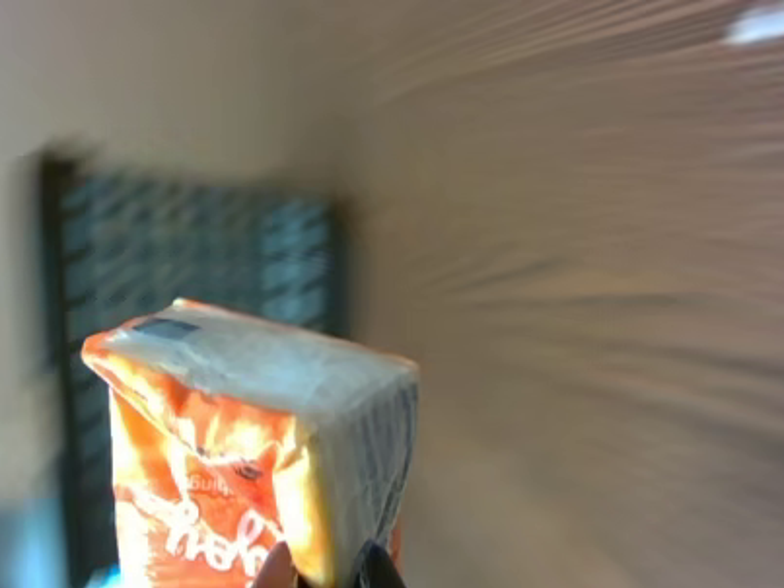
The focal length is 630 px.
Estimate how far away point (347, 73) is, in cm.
61.2
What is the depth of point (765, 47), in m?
0.191
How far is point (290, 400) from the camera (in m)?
0.086
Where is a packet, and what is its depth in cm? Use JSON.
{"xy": [263, 411], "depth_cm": 8.4}
